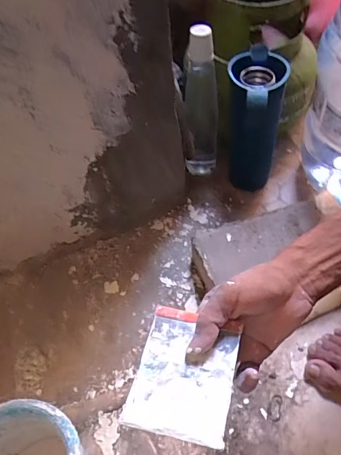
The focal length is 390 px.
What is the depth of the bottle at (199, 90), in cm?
67.0
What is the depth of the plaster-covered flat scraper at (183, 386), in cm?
32.4
